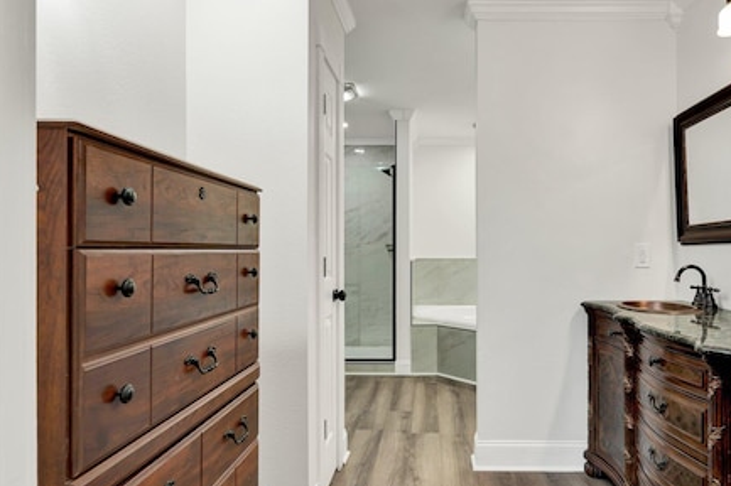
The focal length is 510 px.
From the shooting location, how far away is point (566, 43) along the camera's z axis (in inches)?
109

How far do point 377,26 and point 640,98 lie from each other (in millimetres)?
1603

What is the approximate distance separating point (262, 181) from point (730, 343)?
1.80 metres

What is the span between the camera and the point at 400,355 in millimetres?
5040

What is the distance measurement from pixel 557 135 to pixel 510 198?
44 centimetres

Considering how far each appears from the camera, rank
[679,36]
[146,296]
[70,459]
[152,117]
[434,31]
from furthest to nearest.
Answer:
[434,31] → [679,36] → [152,117] → [146,296] → [70,459]

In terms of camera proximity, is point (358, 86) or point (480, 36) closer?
point (480, 36)

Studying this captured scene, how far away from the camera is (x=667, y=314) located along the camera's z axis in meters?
2.07

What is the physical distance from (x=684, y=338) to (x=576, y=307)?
1.18 meters

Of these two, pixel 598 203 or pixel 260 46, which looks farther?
pixel 598 203

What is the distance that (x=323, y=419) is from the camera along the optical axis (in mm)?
2486

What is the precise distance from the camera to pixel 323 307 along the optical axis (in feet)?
8.08

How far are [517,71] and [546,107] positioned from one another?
254 mm

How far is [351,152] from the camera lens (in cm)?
555

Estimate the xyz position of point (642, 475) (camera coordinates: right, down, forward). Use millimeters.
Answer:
(1113, 931, 1923)

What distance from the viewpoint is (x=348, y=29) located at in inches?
120

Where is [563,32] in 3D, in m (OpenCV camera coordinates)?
(1.11, -1.18, 2.77)

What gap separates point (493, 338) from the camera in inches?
109

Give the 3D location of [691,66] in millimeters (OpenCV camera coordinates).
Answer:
(1724, -934, 2530)

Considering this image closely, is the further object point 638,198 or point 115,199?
point 638,198

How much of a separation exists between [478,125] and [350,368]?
10.5 feet

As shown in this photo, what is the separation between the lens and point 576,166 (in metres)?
2.75

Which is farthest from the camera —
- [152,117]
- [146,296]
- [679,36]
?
[679,36]
